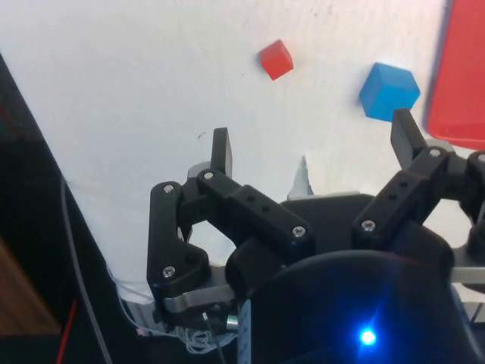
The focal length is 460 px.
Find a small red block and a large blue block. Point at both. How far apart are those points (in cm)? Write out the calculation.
Small red block: pixel (276, 58), depth ≈ 54.1 cm
Large blue block: pixel (389, 91), depth ≈ 54.5 cm
Offset across the image ≈ 13.8 cm
Depth offset = 54.5 − 54.1 = 0.4 cm
Total distance = √(offset across the image² + depth offset²) = √(13.8² + 0.4²) = 13.8 cm
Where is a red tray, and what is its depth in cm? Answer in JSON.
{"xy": [461, 75], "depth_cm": 58.5}
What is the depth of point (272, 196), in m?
0.742
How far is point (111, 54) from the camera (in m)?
0.574
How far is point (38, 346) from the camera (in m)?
1.156
